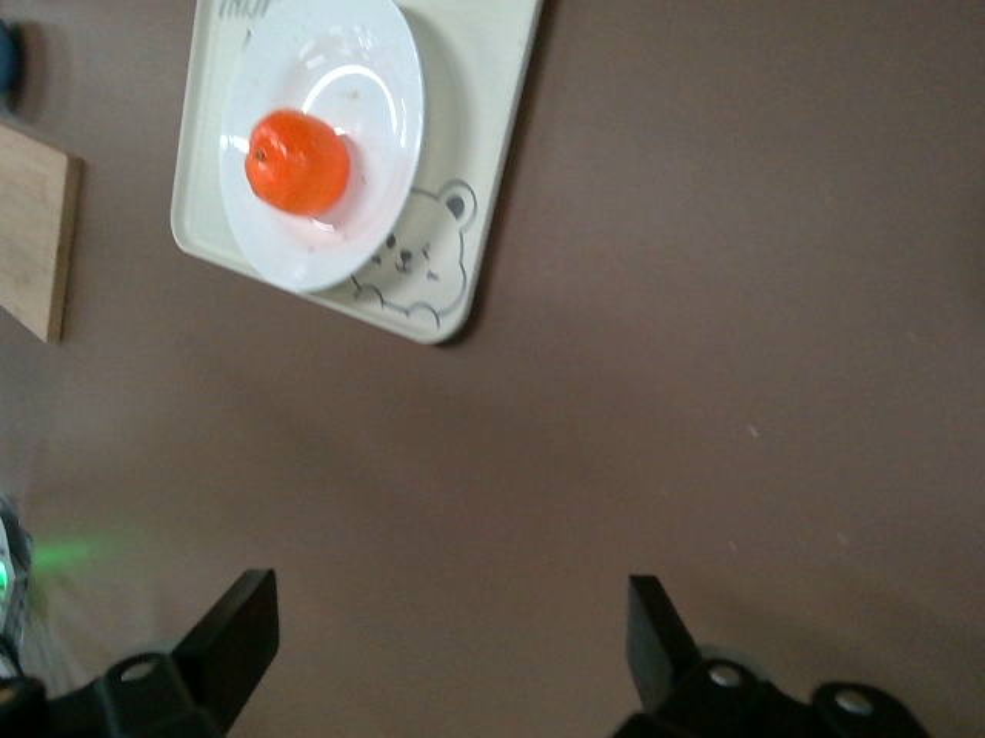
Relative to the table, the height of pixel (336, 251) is 0.7 inches.
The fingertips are 7.7 inches off the table.
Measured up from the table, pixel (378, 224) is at 0.8 inches.
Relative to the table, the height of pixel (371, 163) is 0.7 inches.
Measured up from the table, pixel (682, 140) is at 0.0 inches.
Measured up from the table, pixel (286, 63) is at 0.7 inches.
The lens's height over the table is 12.7 inches.
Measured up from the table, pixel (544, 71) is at 0.0 inches.
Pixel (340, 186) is 0.9 inches above the table.
